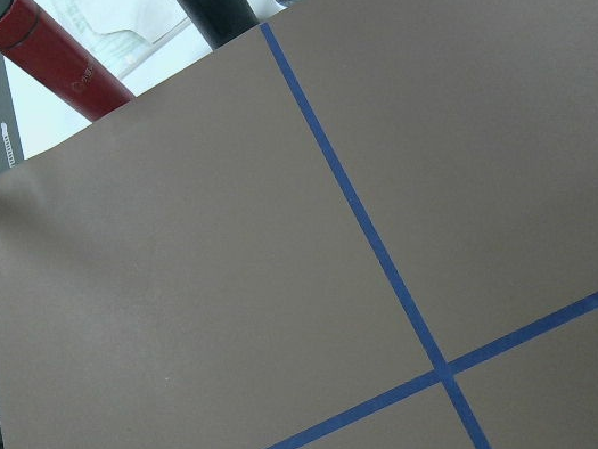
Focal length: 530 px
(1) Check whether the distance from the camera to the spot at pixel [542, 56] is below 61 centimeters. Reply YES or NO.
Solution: YES
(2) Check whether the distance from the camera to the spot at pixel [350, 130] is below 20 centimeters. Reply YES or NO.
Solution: NO
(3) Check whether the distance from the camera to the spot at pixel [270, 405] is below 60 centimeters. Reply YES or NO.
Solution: YES
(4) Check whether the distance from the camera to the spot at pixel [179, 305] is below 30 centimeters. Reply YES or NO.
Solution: NO
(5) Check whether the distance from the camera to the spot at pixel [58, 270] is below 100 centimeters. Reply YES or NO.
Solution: YES
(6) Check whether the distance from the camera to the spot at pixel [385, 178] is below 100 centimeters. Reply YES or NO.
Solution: YES
